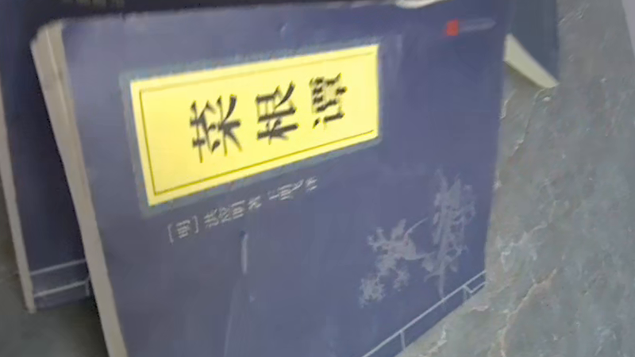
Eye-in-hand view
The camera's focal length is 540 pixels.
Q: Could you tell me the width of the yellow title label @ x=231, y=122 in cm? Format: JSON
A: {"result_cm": 3.0}
